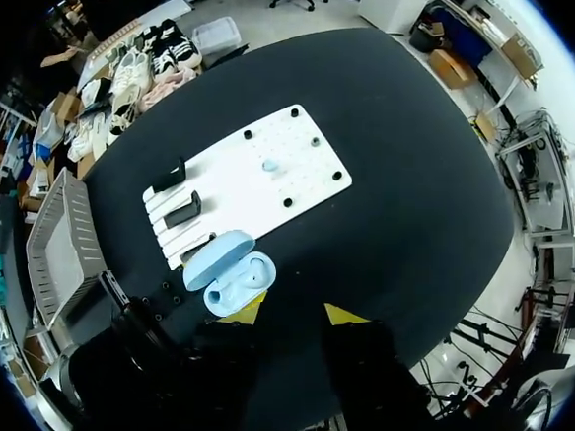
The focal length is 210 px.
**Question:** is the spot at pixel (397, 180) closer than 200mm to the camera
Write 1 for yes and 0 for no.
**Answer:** 0

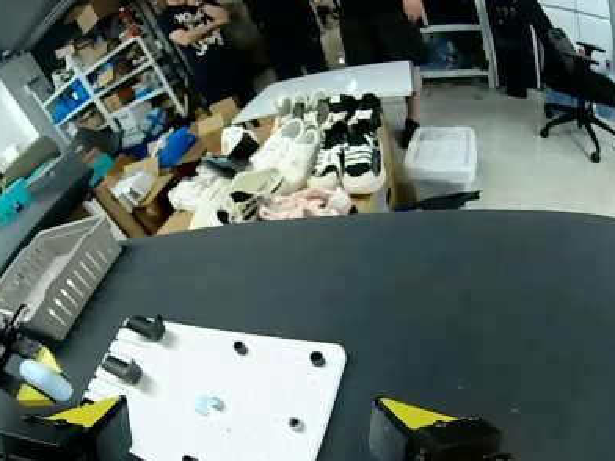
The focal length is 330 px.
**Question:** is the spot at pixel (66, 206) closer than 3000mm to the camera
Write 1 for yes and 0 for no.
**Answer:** 1

